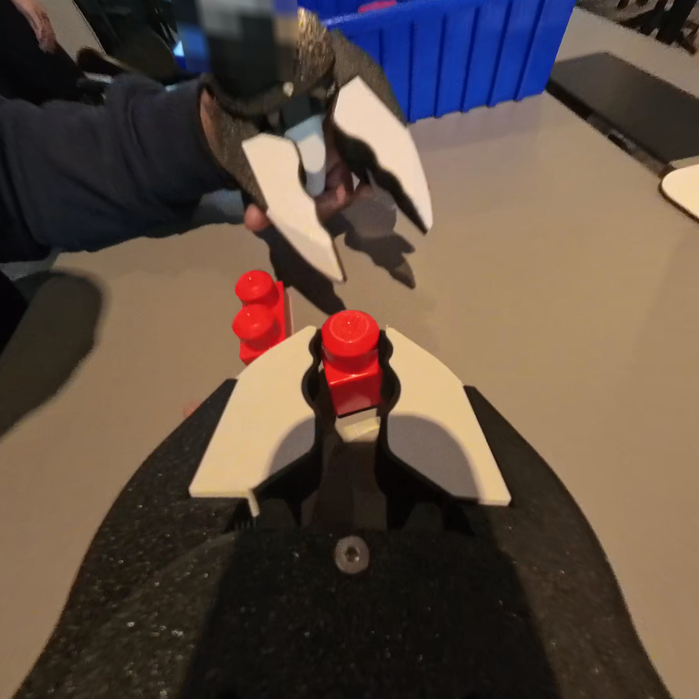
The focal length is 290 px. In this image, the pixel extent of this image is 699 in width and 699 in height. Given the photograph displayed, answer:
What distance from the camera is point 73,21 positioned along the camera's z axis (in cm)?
245.3

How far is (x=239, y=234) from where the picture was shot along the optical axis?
0.293m

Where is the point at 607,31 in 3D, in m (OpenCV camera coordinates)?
(0.371, -0.457, 0.422)

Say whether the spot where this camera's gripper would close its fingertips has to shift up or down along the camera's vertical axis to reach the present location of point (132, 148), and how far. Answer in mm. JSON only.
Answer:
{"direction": "up", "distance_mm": 154}

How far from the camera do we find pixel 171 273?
0.905 ft

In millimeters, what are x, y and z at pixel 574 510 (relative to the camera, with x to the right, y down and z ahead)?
(48, 34, 62)

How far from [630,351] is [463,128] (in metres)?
0.306

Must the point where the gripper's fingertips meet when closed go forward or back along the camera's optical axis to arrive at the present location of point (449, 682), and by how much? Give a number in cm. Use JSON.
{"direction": "back", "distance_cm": 10.6}

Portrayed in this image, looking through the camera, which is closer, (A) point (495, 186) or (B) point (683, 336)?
(B) point (683, 336)

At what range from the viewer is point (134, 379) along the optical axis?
8.56 inches

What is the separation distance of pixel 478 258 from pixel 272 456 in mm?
227

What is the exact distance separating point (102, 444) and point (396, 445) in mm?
215

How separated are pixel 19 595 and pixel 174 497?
19.3 cm

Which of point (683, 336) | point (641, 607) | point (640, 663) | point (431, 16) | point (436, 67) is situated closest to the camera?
point (640, 663)

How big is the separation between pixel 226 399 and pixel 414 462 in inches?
2.17

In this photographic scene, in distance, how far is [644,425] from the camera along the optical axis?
157mm

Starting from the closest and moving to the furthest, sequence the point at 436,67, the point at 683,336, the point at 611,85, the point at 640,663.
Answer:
the point at 640,663 < the point at 683,336 < the point at 436,67 < the point at 611,85

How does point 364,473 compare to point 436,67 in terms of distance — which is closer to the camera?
point 364,473

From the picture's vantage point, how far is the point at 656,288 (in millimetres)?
199

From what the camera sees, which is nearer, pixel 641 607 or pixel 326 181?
pixel 641 607

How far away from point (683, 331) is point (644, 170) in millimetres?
177

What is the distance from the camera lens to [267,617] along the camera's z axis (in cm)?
4.3

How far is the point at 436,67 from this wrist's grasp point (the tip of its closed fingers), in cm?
36.2

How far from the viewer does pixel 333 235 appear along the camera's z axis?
273mm

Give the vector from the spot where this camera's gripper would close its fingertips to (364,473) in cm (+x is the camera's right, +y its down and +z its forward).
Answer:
(0.8, 7.7, 1.9)

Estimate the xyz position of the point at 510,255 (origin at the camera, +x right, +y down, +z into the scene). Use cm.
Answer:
(12.7, -7.4, 23.1)

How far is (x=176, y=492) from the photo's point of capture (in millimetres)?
62
